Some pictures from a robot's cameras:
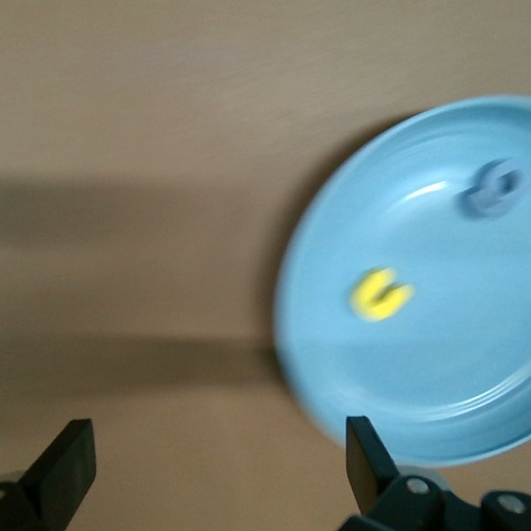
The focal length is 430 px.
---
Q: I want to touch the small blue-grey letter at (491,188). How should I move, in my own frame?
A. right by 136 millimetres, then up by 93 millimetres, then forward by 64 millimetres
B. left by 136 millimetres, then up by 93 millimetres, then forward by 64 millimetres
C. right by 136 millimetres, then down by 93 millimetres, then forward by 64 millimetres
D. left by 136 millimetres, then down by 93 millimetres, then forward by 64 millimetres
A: A.
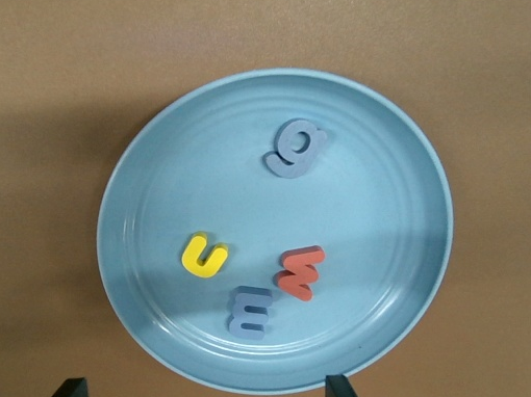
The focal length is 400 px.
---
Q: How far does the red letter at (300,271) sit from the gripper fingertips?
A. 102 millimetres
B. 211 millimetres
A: A.
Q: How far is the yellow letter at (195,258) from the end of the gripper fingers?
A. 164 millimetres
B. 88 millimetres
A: B.
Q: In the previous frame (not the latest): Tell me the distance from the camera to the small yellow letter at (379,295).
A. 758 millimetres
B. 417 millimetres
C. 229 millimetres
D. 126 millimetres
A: C.
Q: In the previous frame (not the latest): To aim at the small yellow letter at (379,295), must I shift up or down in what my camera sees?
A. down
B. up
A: B.
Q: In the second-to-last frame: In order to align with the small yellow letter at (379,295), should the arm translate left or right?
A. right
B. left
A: A.
